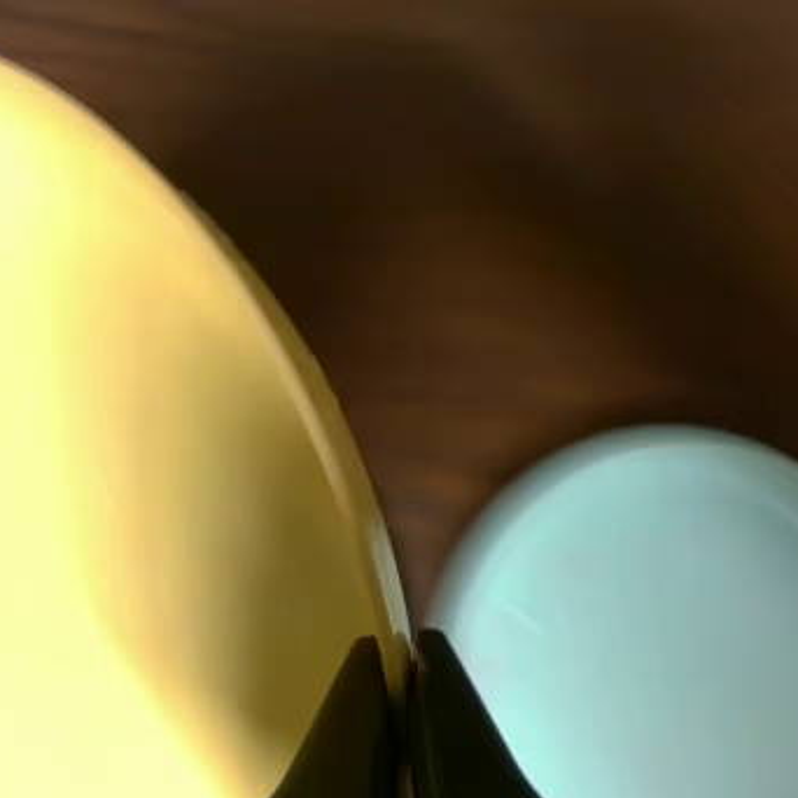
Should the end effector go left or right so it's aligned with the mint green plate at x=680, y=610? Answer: right
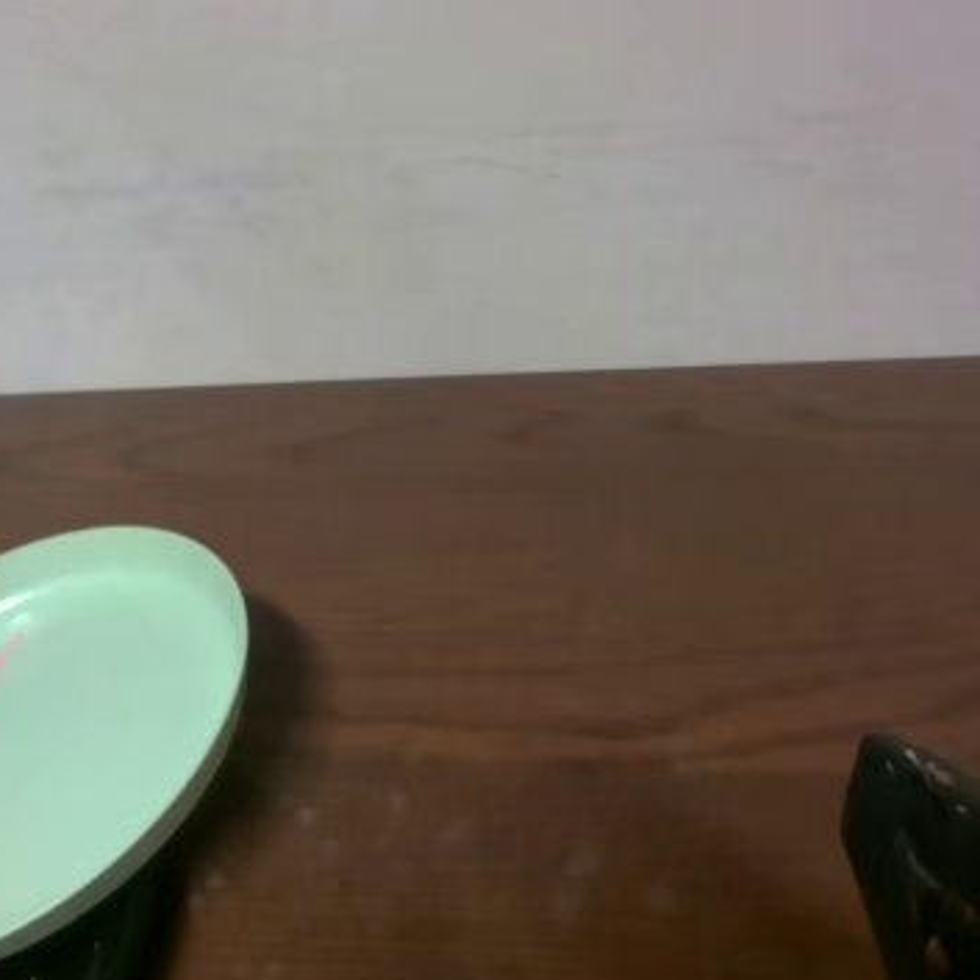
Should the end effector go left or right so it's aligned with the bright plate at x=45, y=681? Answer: left
